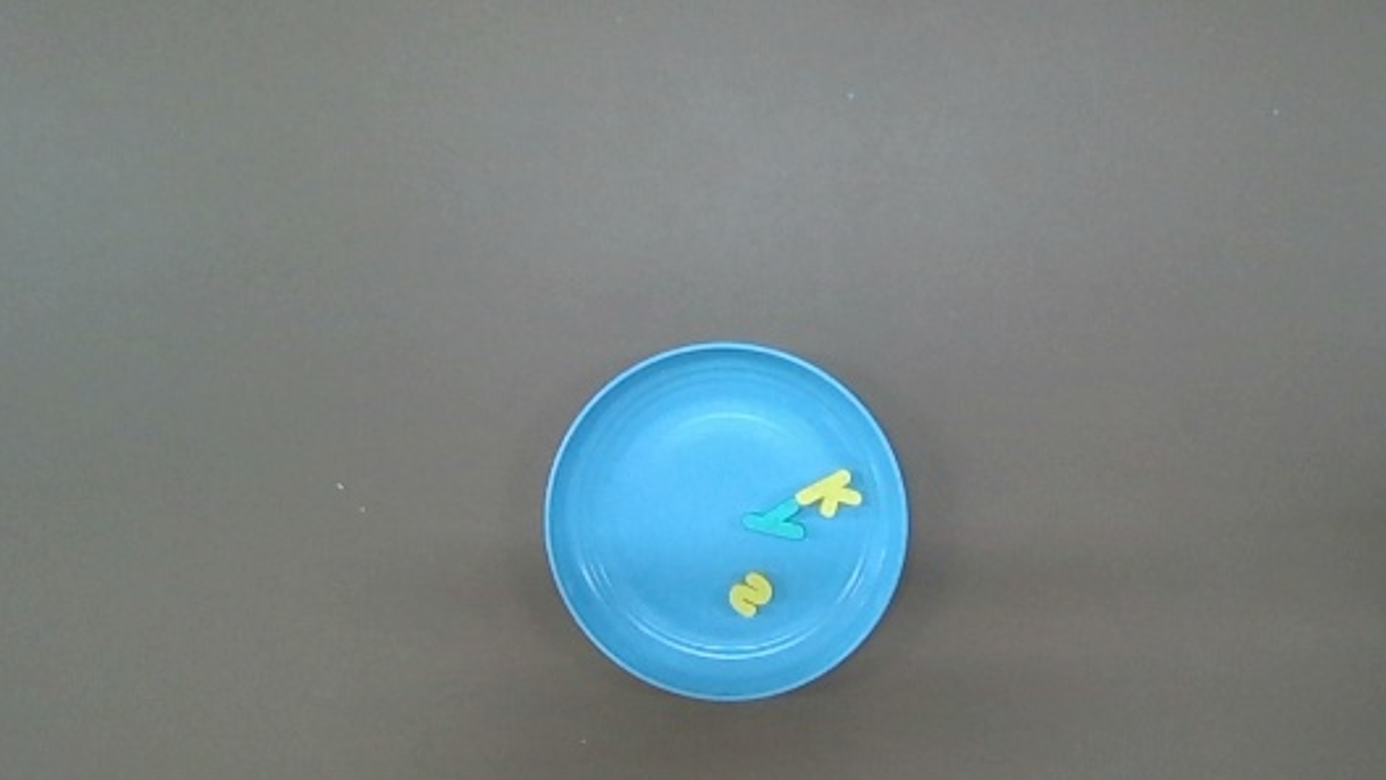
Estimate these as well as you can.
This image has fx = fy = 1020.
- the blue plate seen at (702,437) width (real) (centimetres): 20
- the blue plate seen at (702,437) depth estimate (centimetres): 57
